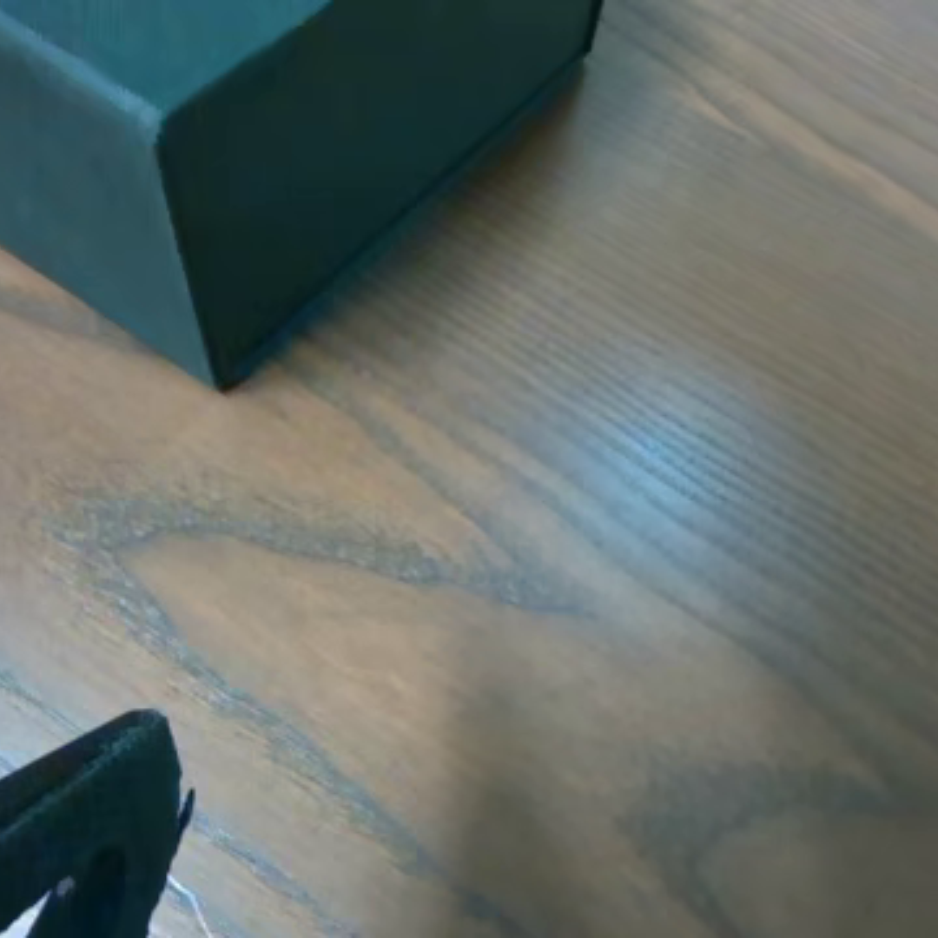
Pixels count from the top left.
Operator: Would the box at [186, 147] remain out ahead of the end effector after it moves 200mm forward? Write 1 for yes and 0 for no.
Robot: 0
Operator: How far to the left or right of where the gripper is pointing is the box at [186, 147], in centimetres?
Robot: Left by 6.8cm
